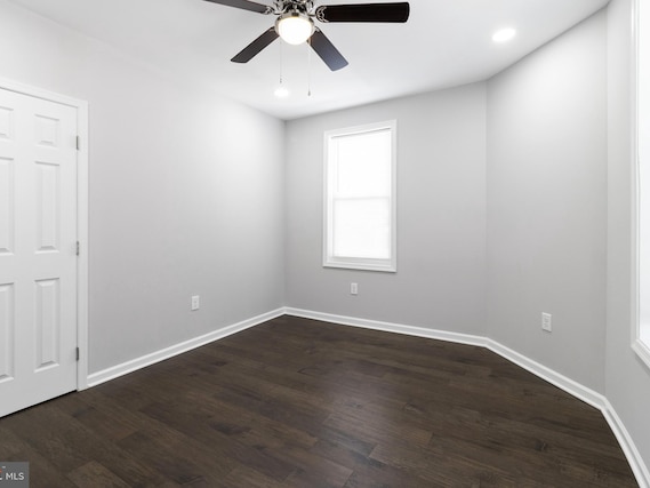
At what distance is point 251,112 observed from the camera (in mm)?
3921

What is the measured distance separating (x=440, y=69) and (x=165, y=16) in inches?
91.0

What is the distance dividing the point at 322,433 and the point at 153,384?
1.45 metres

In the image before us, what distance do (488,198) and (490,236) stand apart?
1.24ft

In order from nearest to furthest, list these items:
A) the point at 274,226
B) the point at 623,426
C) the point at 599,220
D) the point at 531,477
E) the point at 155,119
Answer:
the point at 531,477, the point at 623,426, the point at 599,220, the point at 155,119, the point at 274,226

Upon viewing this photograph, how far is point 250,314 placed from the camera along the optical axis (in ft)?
13.1

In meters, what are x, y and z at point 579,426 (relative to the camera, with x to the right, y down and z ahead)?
(1.53, 1.10, 2.01)

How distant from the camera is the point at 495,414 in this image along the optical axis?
2.14 metres

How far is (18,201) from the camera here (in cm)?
206

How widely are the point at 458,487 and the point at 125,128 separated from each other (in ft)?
10.8

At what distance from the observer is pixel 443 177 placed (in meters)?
3.51

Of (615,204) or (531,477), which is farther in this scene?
(615,204)

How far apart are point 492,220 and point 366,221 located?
1393 millimetres

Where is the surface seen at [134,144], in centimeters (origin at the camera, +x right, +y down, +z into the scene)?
(-162, -84, 270)

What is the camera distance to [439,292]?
3566mm

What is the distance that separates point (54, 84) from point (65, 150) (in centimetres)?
46

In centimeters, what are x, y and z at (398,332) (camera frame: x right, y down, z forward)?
(84, 102, 379)

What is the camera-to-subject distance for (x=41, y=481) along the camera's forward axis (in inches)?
59.2

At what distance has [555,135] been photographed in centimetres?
257

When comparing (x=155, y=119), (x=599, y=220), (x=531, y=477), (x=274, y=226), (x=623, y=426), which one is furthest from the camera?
(x=274, y=226)

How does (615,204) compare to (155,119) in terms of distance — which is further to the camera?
(155,119)

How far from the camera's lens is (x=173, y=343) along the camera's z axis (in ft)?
10.1
